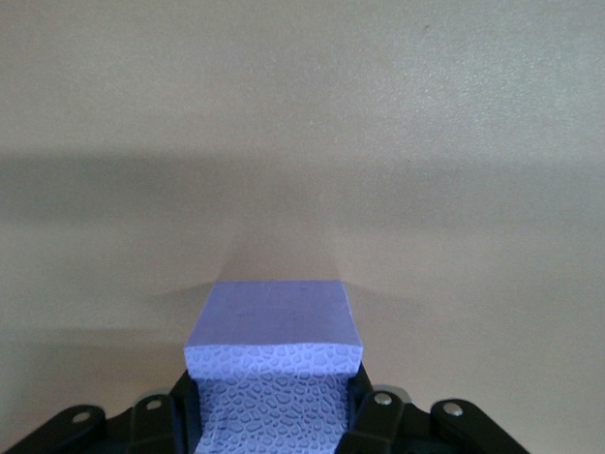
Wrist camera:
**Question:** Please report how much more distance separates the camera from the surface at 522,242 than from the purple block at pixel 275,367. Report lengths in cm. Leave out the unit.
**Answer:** 5.6

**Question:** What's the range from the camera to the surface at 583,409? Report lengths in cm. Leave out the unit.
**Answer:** 20.0

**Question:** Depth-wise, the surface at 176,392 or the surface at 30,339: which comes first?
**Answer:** surface at 176,392

